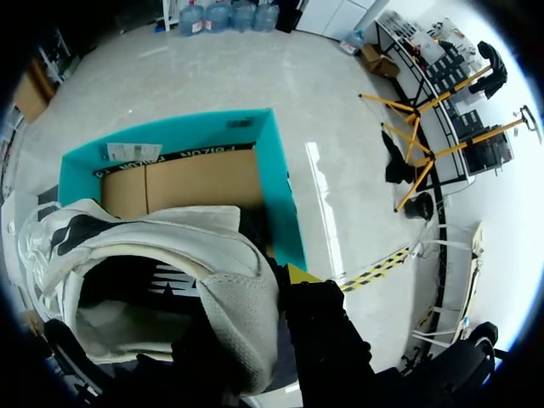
What distance separates the surface at (402, 202) from the camera?
about 1.43 meters
What depth does the camera see the surface at (352, 191) at?
about 1.36 meters
So how far away from us is the surface at (303, 84) in this picture?
about 1.42 meters
Say how far the surface at (385, 98) is from the surface at (393, 200).
about 1.41 meters
Which is closest to the camera between the surface at (322, 91) and the surface at (353, 317)?
the surface at (353, 317)
Can you tell if the surface at (393, 200) is closer to the camera than the surface at (385, 98)? (Y/N)
Y
